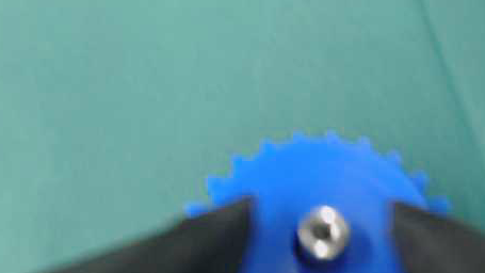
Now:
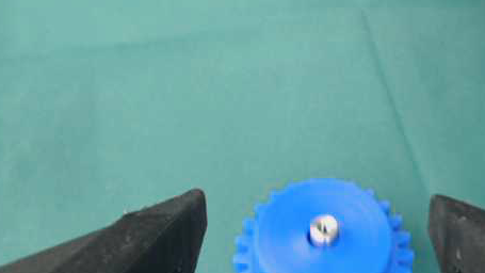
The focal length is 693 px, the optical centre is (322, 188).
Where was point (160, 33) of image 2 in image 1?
out of view
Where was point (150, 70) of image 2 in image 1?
out of view
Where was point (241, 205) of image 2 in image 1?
[191, 169]
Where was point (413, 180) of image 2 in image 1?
[455, 130]
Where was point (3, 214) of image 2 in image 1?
out of view
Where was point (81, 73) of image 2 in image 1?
out of view
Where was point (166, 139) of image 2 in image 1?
[78, 62]
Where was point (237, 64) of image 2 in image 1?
out of view
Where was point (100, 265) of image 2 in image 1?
on the gripper
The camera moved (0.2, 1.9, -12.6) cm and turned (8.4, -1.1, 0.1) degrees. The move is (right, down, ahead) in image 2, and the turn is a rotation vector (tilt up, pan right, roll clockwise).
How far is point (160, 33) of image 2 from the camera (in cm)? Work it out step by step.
Same point in image 1: out of view, so can't triangulate
Depth by eye ≈ 42.6 cm
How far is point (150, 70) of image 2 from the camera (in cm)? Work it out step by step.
Same point in image 1: out of view, so can't triangulate
Depth by eye ≈ 40.8 cm
